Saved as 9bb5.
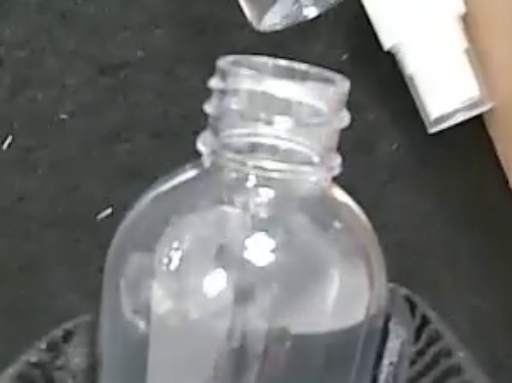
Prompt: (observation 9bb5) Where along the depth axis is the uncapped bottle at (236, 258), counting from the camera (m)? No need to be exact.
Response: Maybe 0.11 metres.

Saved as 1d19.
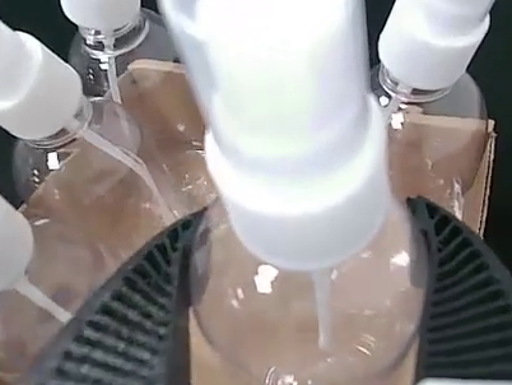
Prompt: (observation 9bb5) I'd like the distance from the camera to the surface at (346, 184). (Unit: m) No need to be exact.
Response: About 0.20 metres.

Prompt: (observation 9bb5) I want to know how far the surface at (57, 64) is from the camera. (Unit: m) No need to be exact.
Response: The depth is 0.19 metres.

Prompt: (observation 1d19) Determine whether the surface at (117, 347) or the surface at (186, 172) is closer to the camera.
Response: The surface at (117, 347) is closer.

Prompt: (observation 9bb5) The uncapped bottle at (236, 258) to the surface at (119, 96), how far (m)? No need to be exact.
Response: The distance is about 0.09 metres.

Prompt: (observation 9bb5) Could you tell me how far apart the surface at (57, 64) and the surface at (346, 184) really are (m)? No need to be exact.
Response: ~0.08 metres

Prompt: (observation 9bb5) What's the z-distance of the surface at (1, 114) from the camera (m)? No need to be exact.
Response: The depth is 0.19 metres.

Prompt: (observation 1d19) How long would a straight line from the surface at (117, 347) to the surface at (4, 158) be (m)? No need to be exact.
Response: It comes to 0.24 metres.

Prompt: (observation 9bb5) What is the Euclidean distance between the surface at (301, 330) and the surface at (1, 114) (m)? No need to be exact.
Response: I get 0.11 metres.

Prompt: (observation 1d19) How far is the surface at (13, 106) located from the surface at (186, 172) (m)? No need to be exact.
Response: approx 0.13 metres

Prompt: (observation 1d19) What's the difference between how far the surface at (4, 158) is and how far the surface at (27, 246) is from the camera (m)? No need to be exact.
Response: That's about 0.17 metres.

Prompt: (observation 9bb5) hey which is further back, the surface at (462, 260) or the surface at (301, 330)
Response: The surface at (462, 260) is more distant.

